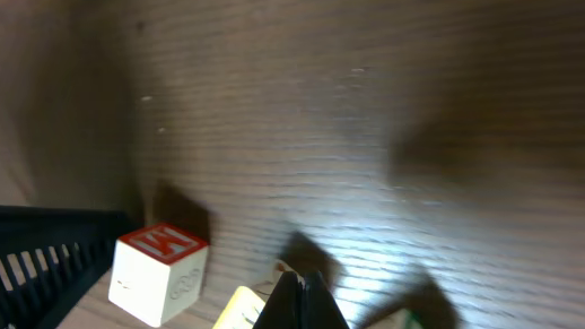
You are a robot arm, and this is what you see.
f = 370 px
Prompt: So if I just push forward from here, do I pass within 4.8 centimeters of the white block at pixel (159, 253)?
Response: no

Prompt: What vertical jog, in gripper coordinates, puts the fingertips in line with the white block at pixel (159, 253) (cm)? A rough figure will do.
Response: down: 3 centimeters

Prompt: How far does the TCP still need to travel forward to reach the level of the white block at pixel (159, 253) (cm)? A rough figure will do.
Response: ~5 centimeters

